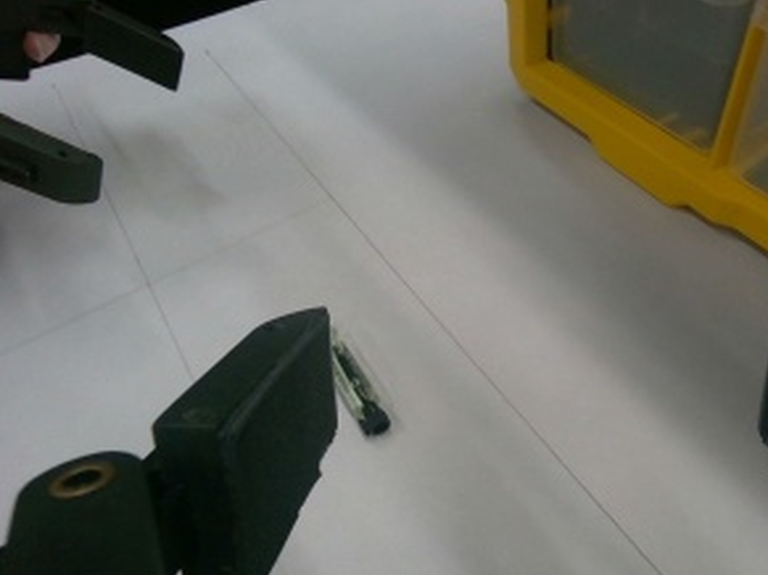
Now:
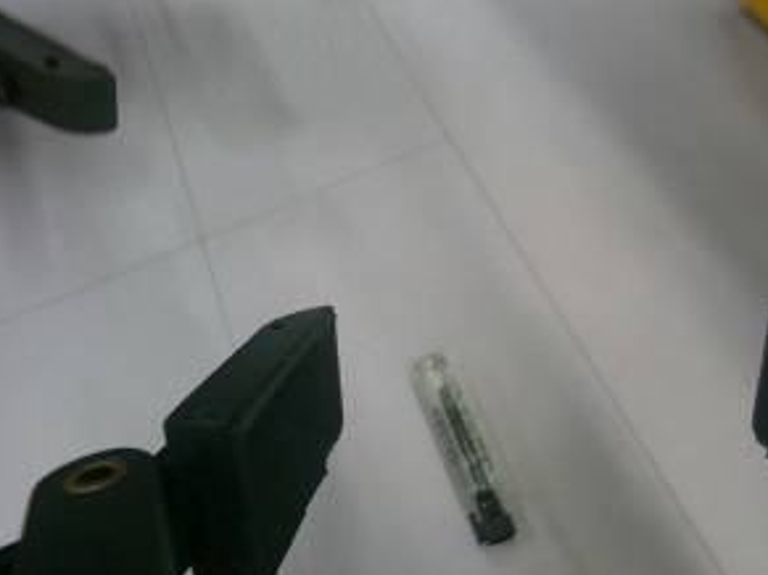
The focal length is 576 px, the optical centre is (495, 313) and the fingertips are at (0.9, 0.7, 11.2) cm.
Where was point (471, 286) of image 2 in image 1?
[354, 288]
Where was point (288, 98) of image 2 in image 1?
[212, 184]
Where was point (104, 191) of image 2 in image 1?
[68, 259]
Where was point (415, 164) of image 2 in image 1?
[309, 218]
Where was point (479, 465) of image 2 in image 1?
[361, 387]
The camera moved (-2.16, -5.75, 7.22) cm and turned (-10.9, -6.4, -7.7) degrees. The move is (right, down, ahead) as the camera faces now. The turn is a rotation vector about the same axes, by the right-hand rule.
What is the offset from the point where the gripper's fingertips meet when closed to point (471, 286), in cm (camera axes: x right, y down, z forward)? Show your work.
Same point in image 1: (354, 288)
Lens distortion: small
With the camera's turn undone = (354, 288) rotated by (10.9, 6.4, 7.7) degrees = (430, 163)
Shift in y = 163 - 286 = -123 px
Pixels from centre = 163 - 313 = -150 px
Depth = (focal length · move down - pixels from centre · move ahead) / shift = (576 · (-5.75) - (-150) · 7.22) / (-123) = (-3312 - (-1083)) / (-123) = -2229 / (-123) = 18.1 cm
Right of the camera = (x - centre x) · depth / focal length = (471 - 495) · 18.1 / 576 = -0.8 cm
Down from the camera = (y - centre y) · depth / focal length = (286 - 313) · 18.1 / 576 = -0.8 cm
Offset = (right, down, depth) - fingertips = (-0.8, -0.8, 18.1) - (0.9, 0.7, 11.2) = (-1.7, -1.5, 6.9) cm
Would the fingertips close on that exact spot? no
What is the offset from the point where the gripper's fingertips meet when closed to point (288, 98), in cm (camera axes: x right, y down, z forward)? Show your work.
Same point in image 1: (212, 184)
Lens distortion: small
With the camera's turn undone = (212, 184) rotated by (10.9, 6.4, 7.7) degrees = (299, 37)
Shift in y = 37 - 98 = -61 px
Pixels from centre = 37 - 313 = -276 px
Depth = (focal length · move down - pixels from centre · move ahead) / shift = (576 · (-5.75) - (-276) · 7.22) / (-61) = (-3312 - (-1992.72)) / (-61) = -1319.28 / (-61) = 21.6 cm
Right of the camera = (x - centre x) · depth / focal length = (288 - 495) · 21.6 / 576 = -7.8 cm
Down from the camera = (y - centre y) · depth / focal length = (98 - 313) · 21.6 / 576 = -8.1 cm
Offset = (right, down, depth) - fingertips = (-7.8, -8.1, 21.6) - (0.9, 0.7, 11.2) = (-8.7, -8.8, 10.4) cm
Would the fingertips close on that exact spot? no
